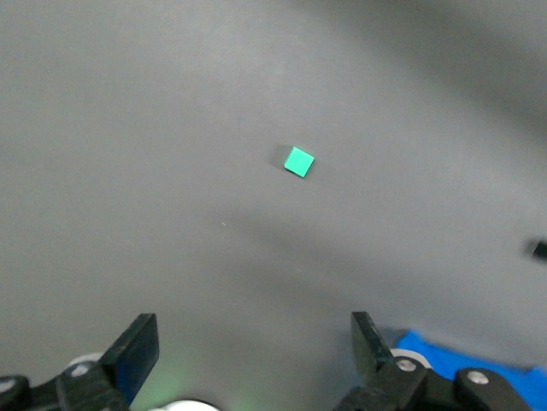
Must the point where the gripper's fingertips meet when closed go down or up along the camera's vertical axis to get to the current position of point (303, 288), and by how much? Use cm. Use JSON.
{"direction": "down", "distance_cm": 8.6}

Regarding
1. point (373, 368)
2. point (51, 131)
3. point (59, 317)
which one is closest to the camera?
point (373, 368)

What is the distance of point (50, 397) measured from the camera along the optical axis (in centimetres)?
10.2

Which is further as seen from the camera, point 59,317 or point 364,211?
point 59,317

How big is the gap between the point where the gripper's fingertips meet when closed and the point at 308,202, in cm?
42.2

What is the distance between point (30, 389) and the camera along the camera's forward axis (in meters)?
0.103

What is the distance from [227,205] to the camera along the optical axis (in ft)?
1.889

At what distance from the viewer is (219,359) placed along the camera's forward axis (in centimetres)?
65.2

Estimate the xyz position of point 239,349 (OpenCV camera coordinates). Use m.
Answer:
(-0.071, 0.275, 0.647)

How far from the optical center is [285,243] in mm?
593

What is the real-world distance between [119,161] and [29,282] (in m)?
0.296

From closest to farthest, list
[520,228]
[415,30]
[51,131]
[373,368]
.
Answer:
[373,368] < [415,30] < [51,131] < [520,228]

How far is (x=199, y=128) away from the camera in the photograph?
542 millimetres

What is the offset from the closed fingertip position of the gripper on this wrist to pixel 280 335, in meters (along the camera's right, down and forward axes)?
(0.019, 0.181, 0.474)

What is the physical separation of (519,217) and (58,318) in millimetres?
871

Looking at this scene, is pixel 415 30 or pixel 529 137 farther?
pixel 529 137

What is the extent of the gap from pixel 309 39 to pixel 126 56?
0.940ft

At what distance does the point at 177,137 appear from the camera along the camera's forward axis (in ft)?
1.791

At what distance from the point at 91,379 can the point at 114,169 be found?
520 mm

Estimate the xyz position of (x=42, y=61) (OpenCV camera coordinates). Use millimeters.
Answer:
(-367, -232, 516)

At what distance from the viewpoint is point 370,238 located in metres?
0.590

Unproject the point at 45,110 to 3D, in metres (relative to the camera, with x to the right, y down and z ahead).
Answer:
(-0.375, -0.160, 0.535)

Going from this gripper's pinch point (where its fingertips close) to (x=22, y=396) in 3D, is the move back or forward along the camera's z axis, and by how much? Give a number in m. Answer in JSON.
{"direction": "back", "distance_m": 0.066}

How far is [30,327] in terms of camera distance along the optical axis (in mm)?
635

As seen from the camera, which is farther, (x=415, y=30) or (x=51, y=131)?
(x=51, y=131)

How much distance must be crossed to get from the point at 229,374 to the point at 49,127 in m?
0.558

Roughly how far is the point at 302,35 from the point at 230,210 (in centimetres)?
30.3
